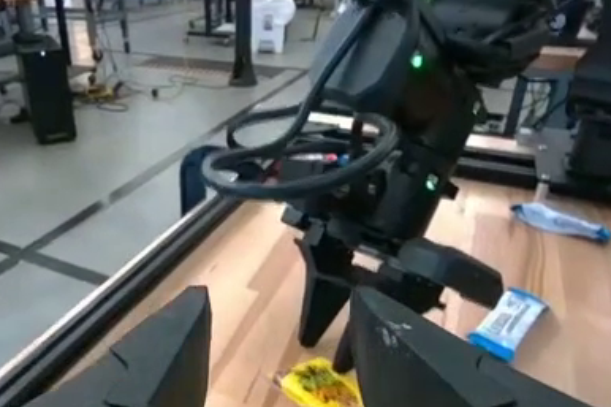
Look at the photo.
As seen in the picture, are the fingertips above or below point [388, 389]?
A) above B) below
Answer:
A)
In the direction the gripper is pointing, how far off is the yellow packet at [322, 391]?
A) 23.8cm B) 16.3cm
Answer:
B)
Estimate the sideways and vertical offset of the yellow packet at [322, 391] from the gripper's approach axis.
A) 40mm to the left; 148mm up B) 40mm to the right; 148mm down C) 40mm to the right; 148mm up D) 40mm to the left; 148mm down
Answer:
B)
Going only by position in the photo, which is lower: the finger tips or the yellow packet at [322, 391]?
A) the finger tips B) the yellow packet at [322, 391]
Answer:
B)
